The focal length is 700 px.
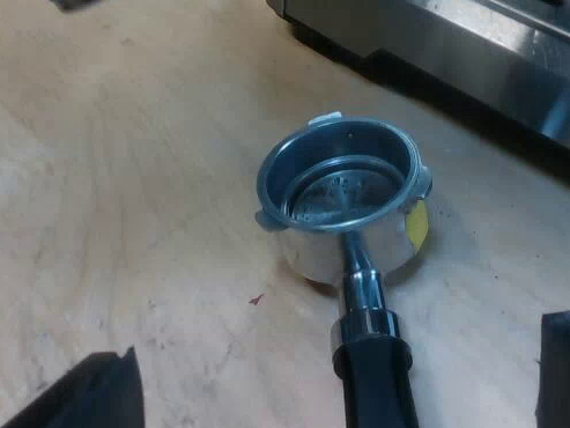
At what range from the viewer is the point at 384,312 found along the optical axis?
23.0 centimetres

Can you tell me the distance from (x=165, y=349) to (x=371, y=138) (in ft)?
0.362

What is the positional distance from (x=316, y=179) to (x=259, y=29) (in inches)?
5.42

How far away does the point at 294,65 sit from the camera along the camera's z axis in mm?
359

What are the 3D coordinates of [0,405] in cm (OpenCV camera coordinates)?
(-10.1, 6.8, 25.9)

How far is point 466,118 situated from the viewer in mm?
316

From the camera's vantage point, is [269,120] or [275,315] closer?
[275,315]

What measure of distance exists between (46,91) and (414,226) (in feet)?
0.727

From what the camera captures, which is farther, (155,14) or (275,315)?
(155,14)

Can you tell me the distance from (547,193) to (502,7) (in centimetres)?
7.5

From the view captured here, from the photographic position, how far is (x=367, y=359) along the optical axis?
0.218 m

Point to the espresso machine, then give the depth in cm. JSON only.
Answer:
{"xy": [487, 16], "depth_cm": 27.2}

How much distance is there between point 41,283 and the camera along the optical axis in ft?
0.957

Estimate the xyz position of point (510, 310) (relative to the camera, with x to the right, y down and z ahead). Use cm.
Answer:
(8.1, 3.5, 24.9)

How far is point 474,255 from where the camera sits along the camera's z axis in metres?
0.267

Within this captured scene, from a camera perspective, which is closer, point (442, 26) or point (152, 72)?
point (442, 26)

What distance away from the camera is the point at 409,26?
29.5 cm

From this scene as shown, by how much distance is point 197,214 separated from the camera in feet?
0.996
